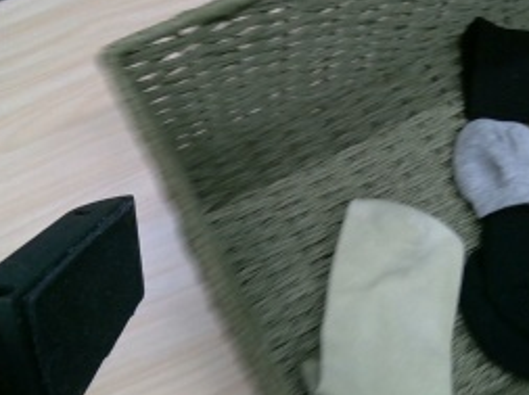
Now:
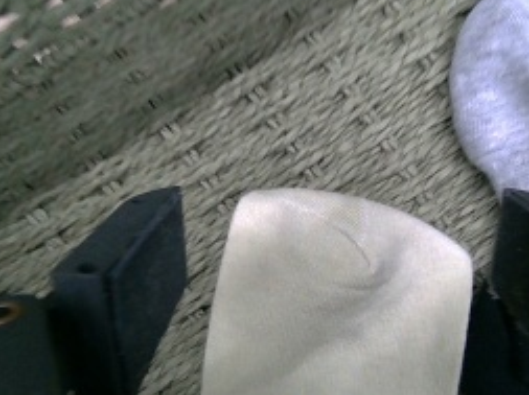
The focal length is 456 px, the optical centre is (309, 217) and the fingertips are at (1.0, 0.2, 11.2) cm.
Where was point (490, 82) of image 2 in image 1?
[472, 159]
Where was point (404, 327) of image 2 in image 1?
[430, 273]
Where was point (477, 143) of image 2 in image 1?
[466, 186]
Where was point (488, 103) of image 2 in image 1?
[471, 168]
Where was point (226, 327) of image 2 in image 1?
[342, 262]
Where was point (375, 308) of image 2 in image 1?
[416, 260]
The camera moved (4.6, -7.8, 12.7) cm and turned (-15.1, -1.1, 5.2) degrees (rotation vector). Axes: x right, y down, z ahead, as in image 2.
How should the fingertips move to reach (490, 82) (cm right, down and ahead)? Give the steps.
Match in image 1: (472, 159)
Lens distortion: small
Without the rotation = (472, 159) rotated by (15.1, 1.1, -5.2) degrees = (483, 12)
Disparity in y = 12 - 82 = -70 px
Pixels from centre = 12 - 217 = -205 px
Depth = (focal length · move down - pixels from centre · move ahead) / disparity = (456 · (-7.8) - (-205) · 12.7) / (-70) = (-3556.8 - (-2603.5)) / (-70) = -953.3 / (-70) = 13.6 cm
Right of the camera = (x - centre x) · depth / focal length = (490 - 309) · 13.6 / 456 = 5.4 cm
Down from the camera = (y - centre y) · depth / focal length = (82 - 217) · 13.6 / 456 = -4.0 cm
From the fingertips = (right, down, depth) - fingertips = (5.4, -4.0, 13.6) - (1.0, 0.2, 11.2) = (4.4, -4.2, 2.4) cm
Between the fingers? no
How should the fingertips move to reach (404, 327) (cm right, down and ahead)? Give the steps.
Match in image 1: (430, 273)
Lens distortion: small
Without the rotation = (430, 273) rotated by (15.1, 1.1, -5.2) degrees = (439, 140)
Disparity in y = 140 - 327 = -187 px
Pixels from centre = 140 - 217 = -77 px
Depth = (focal length · move down - pixels from centre · move ahead) / disparity = (456 · (-7.8) - (-77) · 12.7) / (-187) = (-3556.8 - (-977.9)) / (-187) = -2578.9 / (-187) = 13.8 cm
Right of the camera = (x - centre x) · depth / focal length = (404 - 309) · 13.8 / 456 = 2.9 cm
Down from the camera = (y - centre y) · depth / focal length = (327 - 217) · 13.8 / 456 = 3.3 cm
From the fingertips = (right, down, depth) - fingertips = (2.9, 3.3, 13.8) - (1.0, 0.2, 11.2) = (1.9, 3.1, 2.6) cm
Between the fingers? no
